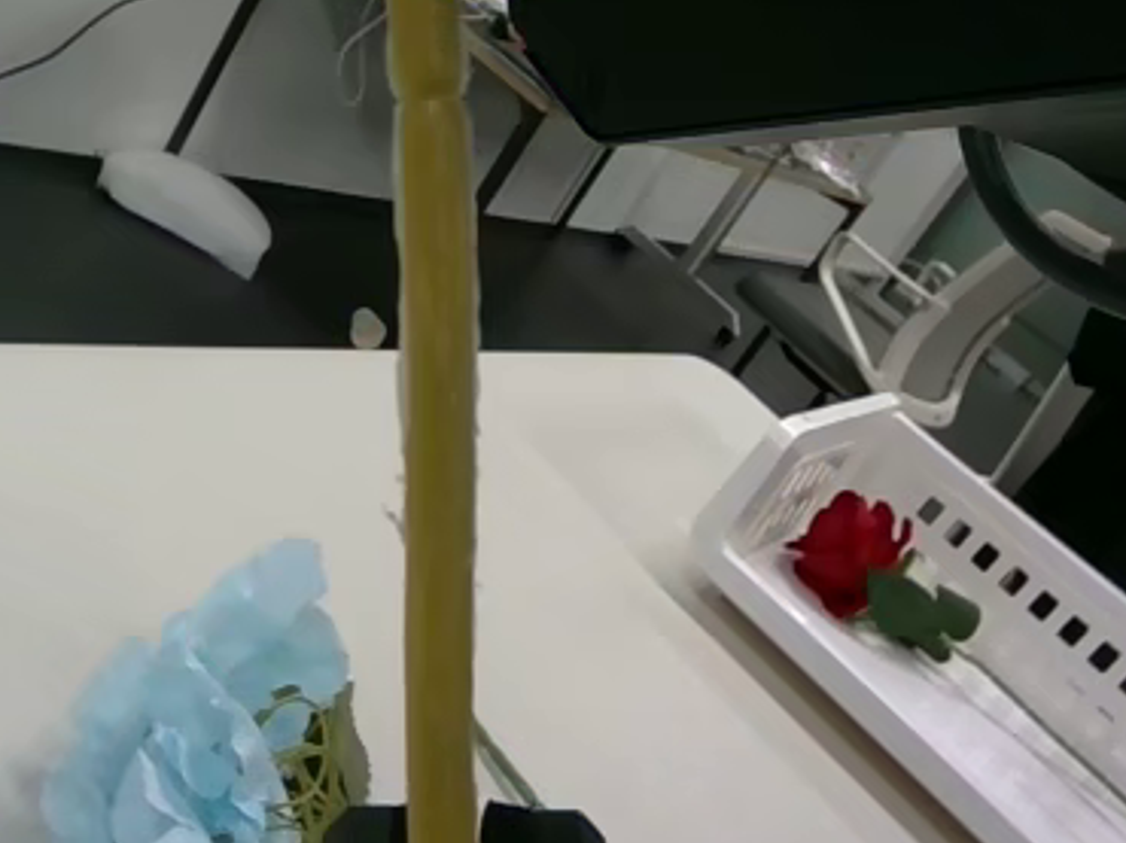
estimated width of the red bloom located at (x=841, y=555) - 5.1 cm
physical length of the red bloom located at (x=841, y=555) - 8.1 cm
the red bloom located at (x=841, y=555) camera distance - 80.3 cm
